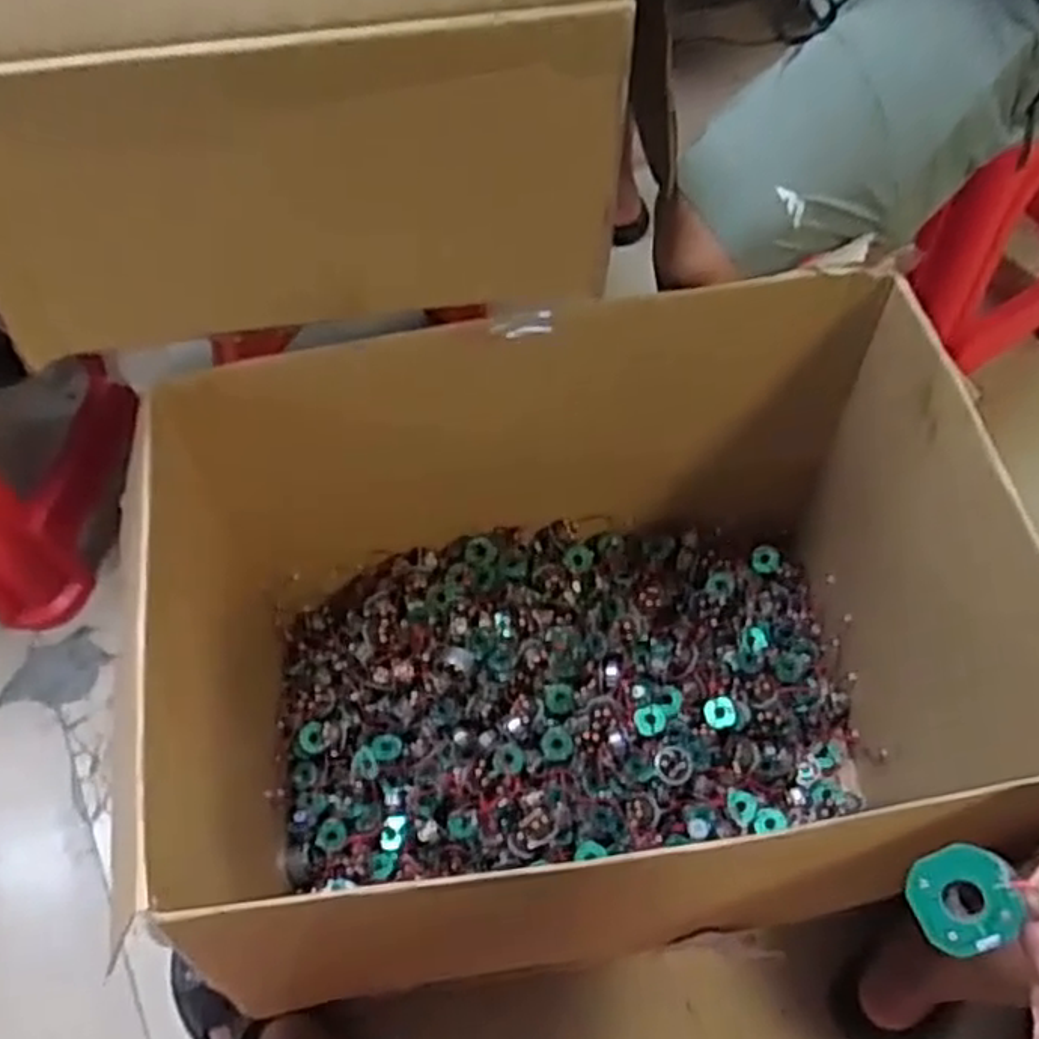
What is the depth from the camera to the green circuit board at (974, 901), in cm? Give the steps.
Edges: (944, 846), (990, 953)
Real size parallel to the image plane ~ 3.6 cm
Apparent size = sqrt((990 - 944)**2 + (953 - 846)**2) = 116 px
Focal length ~ 970 px
Distance = focal length * real size / apparent size = 970 * 3.6 / 116 = 30.1 cm
